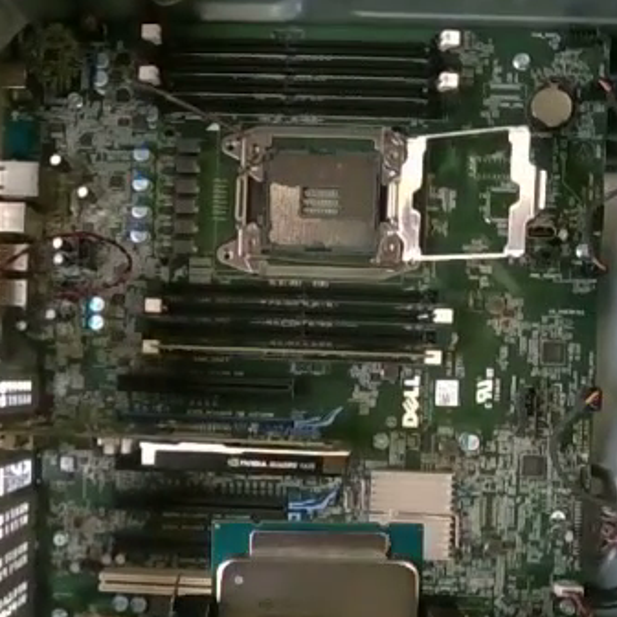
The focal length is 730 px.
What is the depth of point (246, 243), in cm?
37.0
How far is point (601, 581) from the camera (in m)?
0.38
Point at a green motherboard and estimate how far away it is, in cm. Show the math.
Location: (329, 318)
Edges: (35, 334), (593, 327)
Size in pixels = sqrt((593 - 35)^2 + (334 - 327)^2) = 558 px
Actual size ≈ 28.7 cm
Depth = focal length * actual size / size in pixels = 730 * 28.7 / 558 = 37.5 cm
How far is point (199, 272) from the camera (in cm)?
37.3
